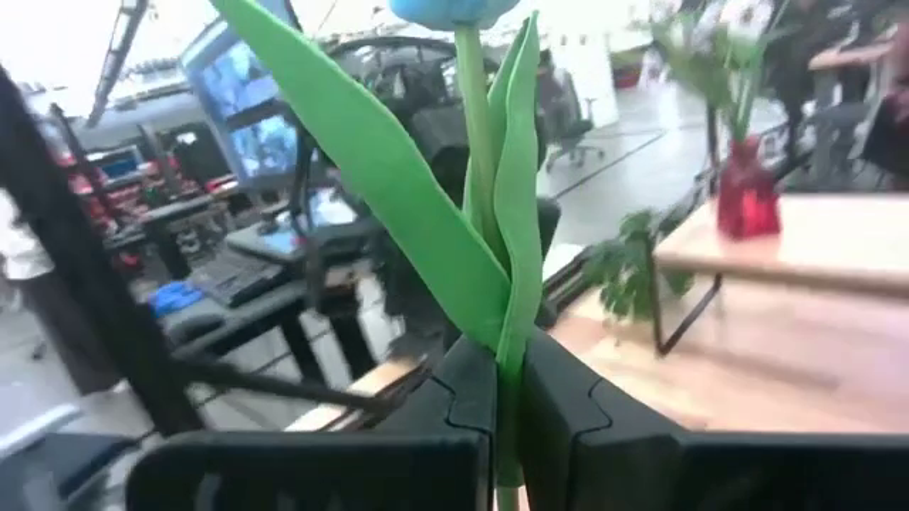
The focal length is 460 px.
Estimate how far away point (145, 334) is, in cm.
39.4
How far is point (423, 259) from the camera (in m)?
0.093
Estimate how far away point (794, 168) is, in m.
3.039
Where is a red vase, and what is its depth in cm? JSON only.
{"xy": [749, 198], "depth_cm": 51.2}
